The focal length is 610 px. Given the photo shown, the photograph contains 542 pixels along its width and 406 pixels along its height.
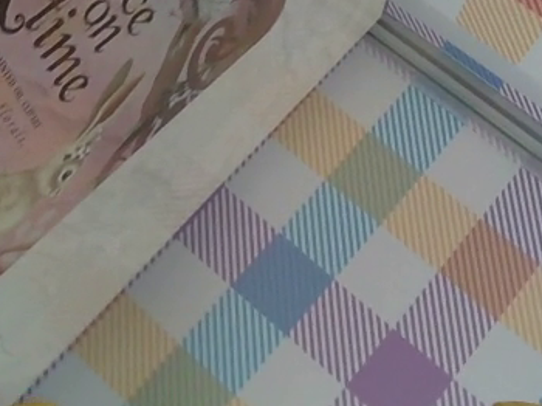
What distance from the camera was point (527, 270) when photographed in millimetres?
731

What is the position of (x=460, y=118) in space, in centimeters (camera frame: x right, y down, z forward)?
(24.5, -10.9, 78.7)

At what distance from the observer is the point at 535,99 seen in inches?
28.46

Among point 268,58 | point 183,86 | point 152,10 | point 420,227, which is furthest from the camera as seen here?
point 420,227

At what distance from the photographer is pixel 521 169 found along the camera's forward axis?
0.767m

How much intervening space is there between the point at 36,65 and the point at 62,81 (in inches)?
0.51

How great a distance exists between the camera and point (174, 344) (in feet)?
2.308

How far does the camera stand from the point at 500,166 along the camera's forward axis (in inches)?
30.25

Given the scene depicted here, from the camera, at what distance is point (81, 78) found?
0.584ft

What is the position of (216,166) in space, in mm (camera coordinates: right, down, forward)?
(-57, -37, 626)

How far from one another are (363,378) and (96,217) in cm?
37.9

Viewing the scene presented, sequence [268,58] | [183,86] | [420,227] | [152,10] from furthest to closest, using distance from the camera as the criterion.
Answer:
1. [420,227]
2. [268,58]
3. [183,86]
4. [152,10]

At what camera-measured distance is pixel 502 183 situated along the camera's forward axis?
0.762 m

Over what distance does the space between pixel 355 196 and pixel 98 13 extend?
614 mm

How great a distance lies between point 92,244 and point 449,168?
0.465 metres

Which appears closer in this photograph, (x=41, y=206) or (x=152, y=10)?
(x=152, y=10)

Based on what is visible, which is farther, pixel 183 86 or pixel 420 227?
pixel 420 227

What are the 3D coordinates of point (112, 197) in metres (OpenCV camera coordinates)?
(-0.123, -0.004, 0.471)

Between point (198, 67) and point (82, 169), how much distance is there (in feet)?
0.195

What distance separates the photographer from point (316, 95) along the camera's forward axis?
2.611 ft

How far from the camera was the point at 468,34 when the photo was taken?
71.6 cm

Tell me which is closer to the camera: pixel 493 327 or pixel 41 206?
pixel 41 206

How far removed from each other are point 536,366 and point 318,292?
265 mm
